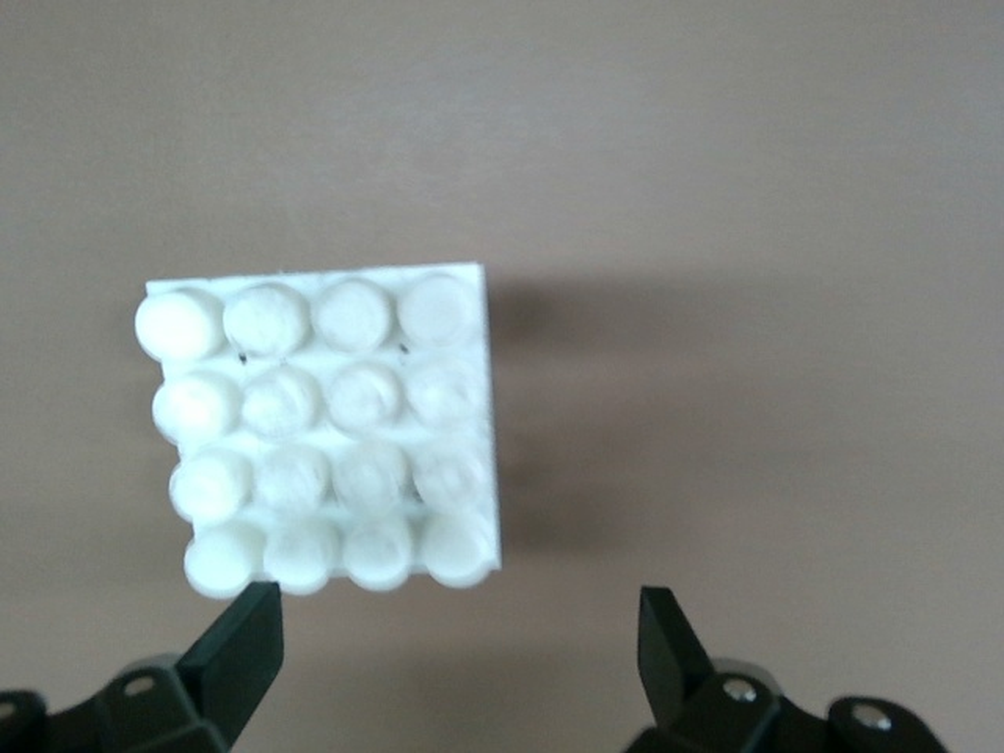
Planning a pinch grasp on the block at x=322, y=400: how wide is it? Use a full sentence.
The true width of the block at x=322, y=400 is 12.1 cm.
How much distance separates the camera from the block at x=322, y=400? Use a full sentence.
The block at x=322, y=400 lies at roughly 23.7 cm from the camera.
